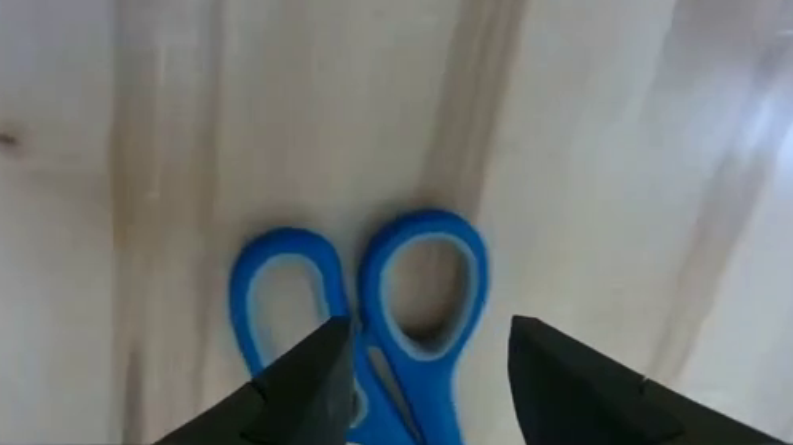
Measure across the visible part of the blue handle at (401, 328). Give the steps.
True size ≈ 3.3 cm
Edge pixels: (363, 323), (468, 337)
Apparent size = √((468 - 363)² + (337 - 323)²) = 106 px
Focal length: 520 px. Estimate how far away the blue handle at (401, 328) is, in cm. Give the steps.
Depth = focal length × true size / apparent size = 520 × 3.3 / 106 = 16.2 cm
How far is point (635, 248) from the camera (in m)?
0.17
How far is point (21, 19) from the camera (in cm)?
11.3
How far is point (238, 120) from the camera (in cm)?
13.0
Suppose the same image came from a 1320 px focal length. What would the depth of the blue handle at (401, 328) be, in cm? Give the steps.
Depth = focal length × true size / apparent size = 1320 × 3.3 / 106 = 41.1 cm
